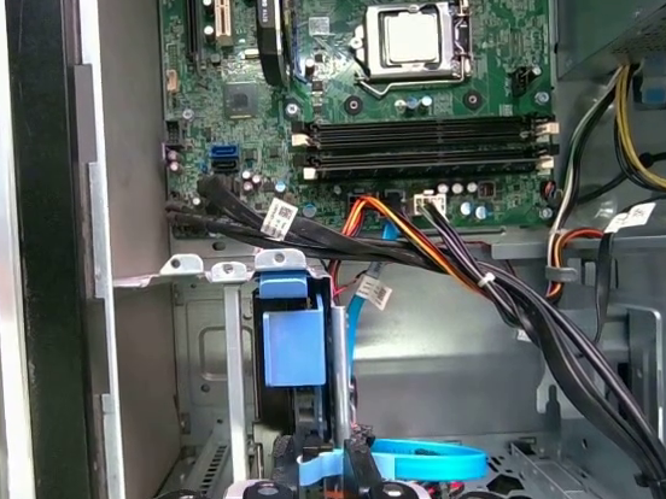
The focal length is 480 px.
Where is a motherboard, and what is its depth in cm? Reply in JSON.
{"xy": [321, 91], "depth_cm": 29.8}
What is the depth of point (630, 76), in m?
0.281
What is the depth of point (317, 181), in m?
0.298
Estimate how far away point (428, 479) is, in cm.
15.5
